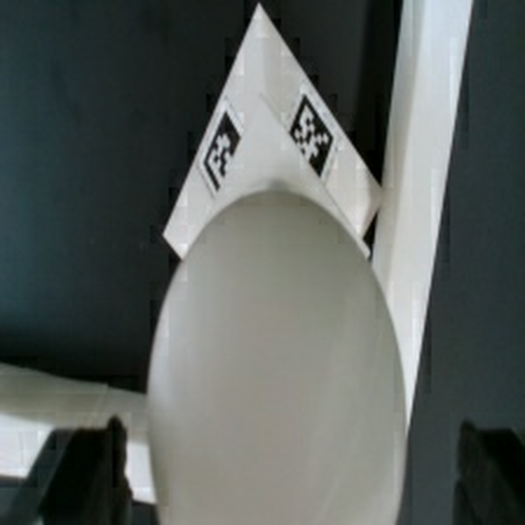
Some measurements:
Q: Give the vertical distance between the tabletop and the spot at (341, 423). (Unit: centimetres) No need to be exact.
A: 13
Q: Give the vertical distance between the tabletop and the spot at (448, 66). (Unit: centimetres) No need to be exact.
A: 3
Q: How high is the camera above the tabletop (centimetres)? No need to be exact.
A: 20
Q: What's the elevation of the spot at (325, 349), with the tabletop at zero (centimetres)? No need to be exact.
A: 12
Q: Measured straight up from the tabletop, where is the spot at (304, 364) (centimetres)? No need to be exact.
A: 12
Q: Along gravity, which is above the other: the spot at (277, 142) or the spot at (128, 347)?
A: spot at (277, 142)
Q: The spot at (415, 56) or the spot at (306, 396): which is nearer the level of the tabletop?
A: spot at (415, 56)
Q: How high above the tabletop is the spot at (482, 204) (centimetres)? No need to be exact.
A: 0
